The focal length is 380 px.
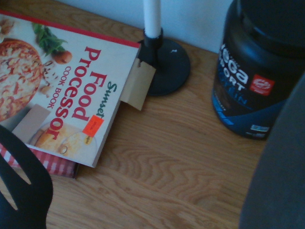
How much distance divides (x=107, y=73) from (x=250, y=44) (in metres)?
0.247

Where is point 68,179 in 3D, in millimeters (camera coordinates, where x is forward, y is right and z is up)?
(538, -117, -92)

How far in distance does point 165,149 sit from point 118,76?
0.416 feet

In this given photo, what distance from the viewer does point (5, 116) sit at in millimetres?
547

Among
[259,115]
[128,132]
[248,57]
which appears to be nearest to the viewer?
[248,57]

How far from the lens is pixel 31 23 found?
61.4 centimetres

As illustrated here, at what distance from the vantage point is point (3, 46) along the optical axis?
0.600m

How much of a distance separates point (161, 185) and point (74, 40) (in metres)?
0.259

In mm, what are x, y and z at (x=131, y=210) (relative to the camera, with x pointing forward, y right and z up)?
(519, -29, -128)

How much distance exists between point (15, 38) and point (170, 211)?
0.358 m

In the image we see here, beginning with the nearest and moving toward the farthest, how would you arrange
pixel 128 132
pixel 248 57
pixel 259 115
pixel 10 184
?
pixel 10 184 → pixel 248 57 → pixel 259 115 → pixel 128 132

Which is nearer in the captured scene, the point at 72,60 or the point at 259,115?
the point at 259,115

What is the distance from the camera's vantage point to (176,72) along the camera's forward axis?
589mm

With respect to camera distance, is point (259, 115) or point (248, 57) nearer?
point (248, 57)

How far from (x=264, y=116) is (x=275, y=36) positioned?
140 millimetres

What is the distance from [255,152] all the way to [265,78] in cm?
17.6

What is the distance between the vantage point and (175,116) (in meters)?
0.571

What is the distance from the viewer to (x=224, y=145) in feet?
1.808

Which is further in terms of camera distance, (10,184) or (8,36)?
(8,36)

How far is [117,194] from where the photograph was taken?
0.528m

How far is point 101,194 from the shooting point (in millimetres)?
528

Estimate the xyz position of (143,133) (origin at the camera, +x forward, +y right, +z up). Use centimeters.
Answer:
(56.2, -1.3, -2.8)

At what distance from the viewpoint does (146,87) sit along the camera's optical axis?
0.575 m
